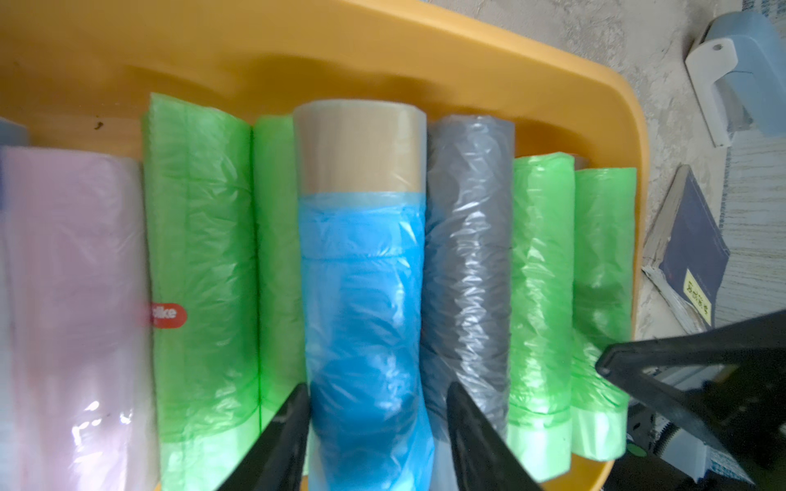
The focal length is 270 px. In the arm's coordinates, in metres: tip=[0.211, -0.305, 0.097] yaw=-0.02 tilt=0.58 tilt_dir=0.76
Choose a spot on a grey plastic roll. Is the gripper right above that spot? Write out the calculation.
Grey plastic roll: at (467, 255)
Going straight down, the gripper lands at: (380, 393)
Error right in the picture: about 0.035 m
Error up in the picture: about 0.044 m
Picture right, in the arm's axes = (cos(yaw), sin(yaw)) = (cos(-0.02), sin(-0.02)) = (1.000, -0.020)
Picture up, in the arm's axes = (-sin(yaw), cos(yaw)) = (0.020, 1.000)
Move = error right * picture right + error up * picture up = 0.035 * (1.000, -0.020) + 0.044 * (0.020, 1.000) = (0.036, 0.043) m
New position = tip + move = (0.211, -0.305) + (0.036, 0.043) = (0.247, -0.262) m
Length of the move = sqrt(0.036^2 + 0.043^2) = 0.056 m
Lined up (within 0.02 m)? 0.056 >= 0.02, so no
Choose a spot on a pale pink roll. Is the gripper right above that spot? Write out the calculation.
Pale pink roll: at (72, 297)
Going straight down, the gripper lands at: (380, 393)
Error right in the picture: about -0.095 m
Error up in the picture: about 0.032 m
Picture right, in the arm's axes = (cos(yaw), sin(yaw)) = (cos(-0.02), sin(-0.02)) = (1.000, -0.020)
Picture up, in the arm's axes = (-sin(yaw), cos(yaw)) = (0.020, 1.000)
Move = error right * picture right + error up * picture up = -0.095 * (1.000, -0.020) + 0.032 * (0.020, 1.000) = (-0.094, 0.034) m
New position = tip + move = (0.211, -0.305) + (-0.094, 0.034) = (0.117, -0.271) m
Length of the move = sqrt((-0.094)^2 + 0.034^2) = 0.100 m
Lined up (within 0.02 m)? 0.100 >= 0.02, so no
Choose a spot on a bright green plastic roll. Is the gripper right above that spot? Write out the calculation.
Bright green plastic roll: at (199, 255)
Going straight down, the gripper lands at: (380, 393)
Error right in the picture: about -0.056 m
Error up in the picture: about 0.044 m
Picture right, in the arm's axes = (cos(yaw), sin(yaw)) = (cos(-0.02), sin(-0.02)) = (1.000, -0.020)
Picture up, in the arm's axes = (-sin(yaw), cos(yaw)) = (0.020, 1.000)
Move = error right * picture right + error up * picture up = -0.056 * (1.000, -0.020) + 0.044 * (0.020, 1.000) = (-0.055, 0.045) m
New position = tip + move = (0.211, -0.305) + (-0.055, 0.045) = (0.156, -0.260) m
Length of the move = sqrt((-0.055)^2 + 0.045^2) = 0.071 m
Lined up (within 0.02 m)? 0.071 >= 0.02, so no
